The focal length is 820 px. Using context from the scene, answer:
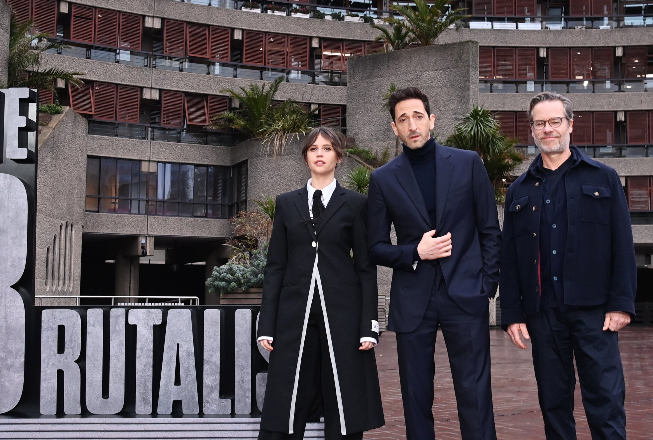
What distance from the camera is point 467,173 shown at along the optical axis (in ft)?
13.7

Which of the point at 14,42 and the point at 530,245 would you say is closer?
the point at 530,245

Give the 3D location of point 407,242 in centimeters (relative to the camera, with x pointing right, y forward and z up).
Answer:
(42, 417, -12)

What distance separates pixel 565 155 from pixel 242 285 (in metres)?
14.8

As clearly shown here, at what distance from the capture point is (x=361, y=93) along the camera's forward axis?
81.9 feet

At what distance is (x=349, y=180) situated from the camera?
884 inches

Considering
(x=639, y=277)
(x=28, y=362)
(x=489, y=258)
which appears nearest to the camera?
(x=489, y=258)

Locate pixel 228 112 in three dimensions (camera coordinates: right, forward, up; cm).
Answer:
(-396, 3347, 436)

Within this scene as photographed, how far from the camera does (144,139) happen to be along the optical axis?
110 ft

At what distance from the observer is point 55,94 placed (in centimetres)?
3142

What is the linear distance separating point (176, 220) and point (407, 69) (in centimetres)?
1260

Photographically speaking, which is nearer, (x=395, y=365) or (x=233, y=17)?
(x=395, y=365)

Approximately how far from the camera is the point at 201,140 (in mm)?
34612

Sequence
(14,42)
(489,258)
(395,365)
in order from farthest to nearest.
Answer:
(14,42)
(395,365)
(489,258)

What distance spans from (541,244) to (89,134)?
3094 cm

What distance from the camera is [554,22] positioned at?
38.8 metres

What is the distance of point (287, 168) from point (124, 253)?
10049 millimetres

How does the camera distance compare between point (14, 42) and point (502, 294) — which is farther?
point (14, 42)

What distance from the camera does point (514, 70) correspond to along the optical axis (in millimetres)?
37516

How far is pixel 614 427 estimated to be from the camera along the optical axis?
12.8ft

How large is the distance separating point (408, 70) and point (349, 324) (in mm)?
20548

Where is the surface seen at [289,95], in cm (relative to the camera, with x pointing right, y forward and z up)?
(-161, 3583, 545)

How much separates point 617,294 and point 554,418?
2.37 feet
